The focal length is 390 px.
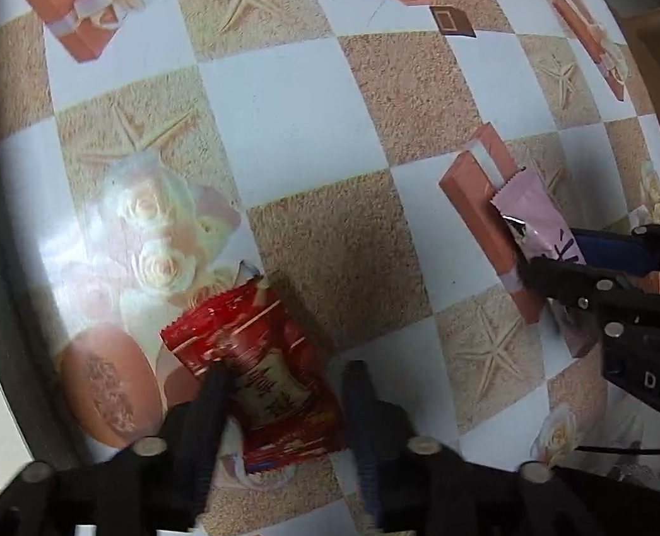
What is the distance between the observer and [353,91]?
0.584ft

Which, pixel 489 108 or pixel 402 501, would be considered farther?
pixel 489 108

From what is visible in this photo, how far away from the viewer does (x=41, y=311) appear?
0.444 feet

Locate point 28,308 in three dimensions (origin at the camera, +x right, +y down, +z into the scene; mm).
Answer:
(-132, 17, 133)

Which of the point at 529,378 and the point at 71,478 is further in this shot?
the point at 529,378

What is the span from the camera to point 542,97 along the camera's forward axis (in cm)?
21.8

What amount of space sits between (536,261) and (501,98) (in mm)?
103

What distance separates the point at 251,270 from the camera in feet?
0.538

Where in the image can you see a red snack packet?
[256,369]

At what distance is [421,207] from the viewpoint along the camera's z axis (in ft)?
0.617

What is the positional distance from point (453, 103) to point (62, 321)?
0.225 meters

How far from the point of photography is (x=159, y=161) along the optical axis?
152 mm

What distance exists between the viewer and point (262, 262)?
166 mm

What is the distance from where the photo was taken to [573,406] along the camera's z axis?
0.743 feet

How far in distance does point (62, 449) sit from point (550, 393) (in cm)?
27.8

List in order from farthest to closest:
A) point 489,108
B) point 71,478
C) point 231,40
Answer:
1. point 489,108
2. point 231,40
3. point 71,478

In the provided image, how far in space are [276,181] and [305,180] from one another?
0.53 inches

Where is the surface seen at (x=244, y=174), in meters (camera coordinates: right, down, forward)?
(-0.037, -0.041, 0.163)
